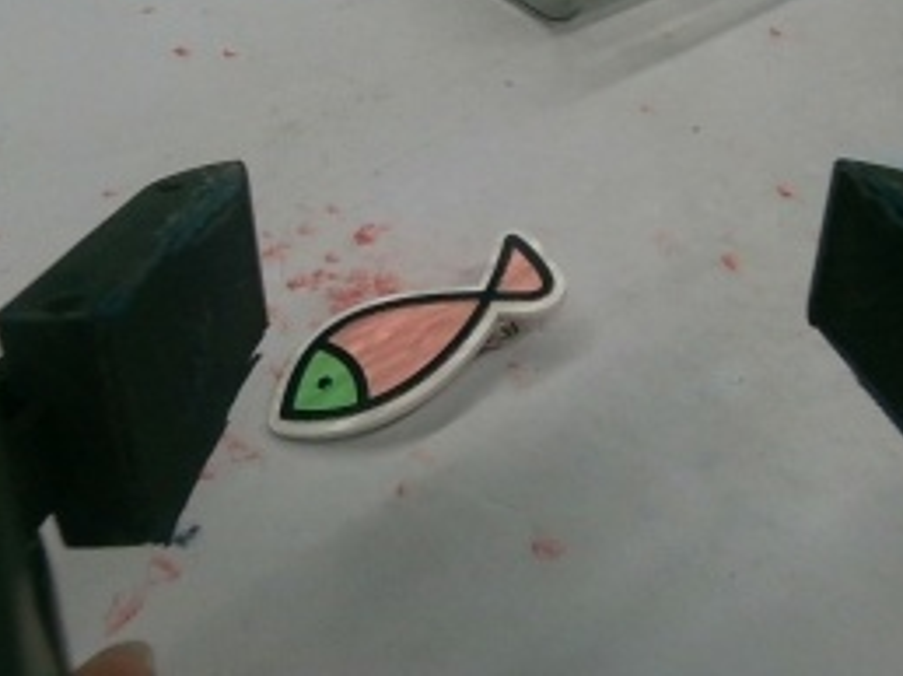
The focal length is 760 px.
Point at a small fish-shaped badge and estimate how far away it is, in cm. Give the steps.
Pixel: (393, 348)
Opposite edges: (274, 430), (539, 254)
Apparent span = sqrt((539 - 274)**2 + (430 - 254)**2) = 318 px
Actual span ~ 6.1 cm
Depth = focal length * actual span / apparent span = 760 * 6.1 / 318 = 14.6 cm
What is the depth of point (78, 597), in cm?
10.9
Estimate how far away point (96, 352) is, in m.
0.067
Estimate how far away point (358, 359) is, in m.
0.135
